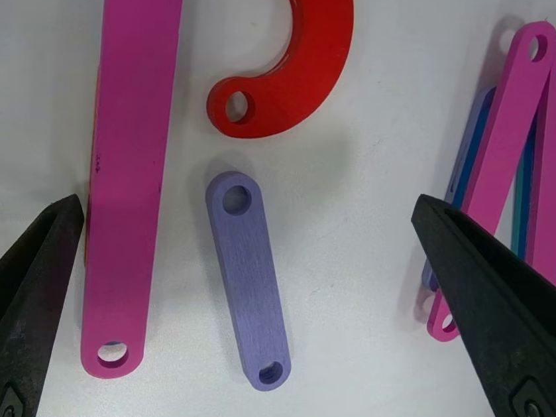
In the camera's image, would moving the pink bar seen at (x=130, y=183) straight to the left head it toward the lilac bar seen at (x=248, y=280)? No.
A point further along the ray from the pink bar seen at (x=130, y=183) past the lilac bar seen at (x=248, y=280) lies on which side of the lilac bar seen at (x=248, y=280), right or left? Right.
